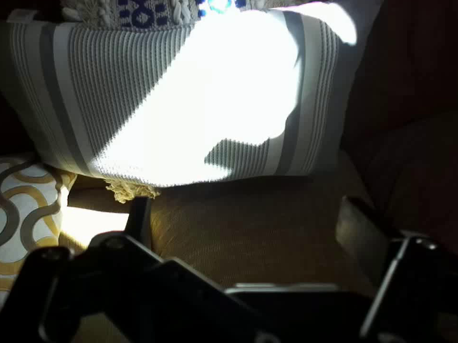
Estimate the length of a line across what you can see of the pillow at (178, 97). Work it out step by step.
Real size ≈ 57.1 cm
Endpoints: (12, 106), (350, 88)
Apparent size = sqrt((350 - 12)^2 + (106 - 88)^2) = 338 px
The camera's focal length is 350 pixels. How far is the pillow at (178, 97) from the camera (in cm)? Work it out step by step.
Distance = focal length * real size / apparent size = 350 * 57.1 / 338 = 59.1 cm
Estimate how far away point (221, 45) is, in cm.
50.9
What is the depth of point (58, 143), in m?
0.641
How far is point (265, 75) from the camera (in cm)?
52.7
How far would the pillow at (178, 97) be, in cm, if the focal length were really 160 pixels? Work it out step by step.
Distance = focal length * real size / apparent size = 160 * 57.1 / 338 = 27.0 cm
